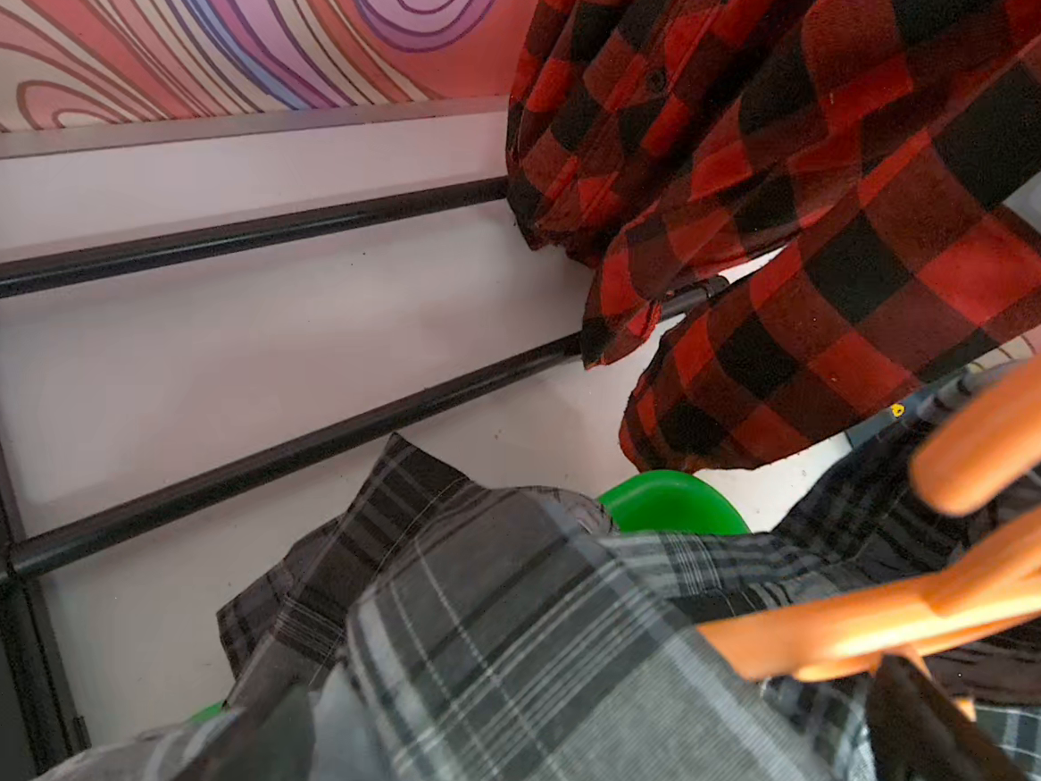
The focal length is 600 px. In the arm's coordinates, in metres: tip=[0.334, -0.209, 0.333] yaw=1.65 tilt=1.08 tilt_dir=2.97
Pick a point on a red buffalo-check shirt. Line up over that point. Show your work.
Red buffalo-check shirt: at (820, 120)
Spot straight below the gripper: (335, 749)
Error right in the picture ≈ 0.148 m
Error up in the picture ≈ 0.246 m
Picture right, in the arm's axes = (cos(yaw), sin(yaw)) = (cos(1.65), sin(1.65)) = (-0.079, 0.997)
Picture up, in the arm's axes = (-sin(yaw), cos(yaw)) = (-0.997, -0.079)
Move = error right * picture right + error up * picture up = 0.148 * (-0.079, 0.997) + 0.246 * (-0.997, -0.079) = (-0.257, 0.128) m
New position = tip + move = (0.334, -0.209) + (-0.257, 0.128) = (0.077, -0.081) m
Length of the move = sqrt((-0.257)^2 + 0.128^2) = 0.287 m
Already lined up (within 0.02 m)? 0.287 >= 0.02, so no
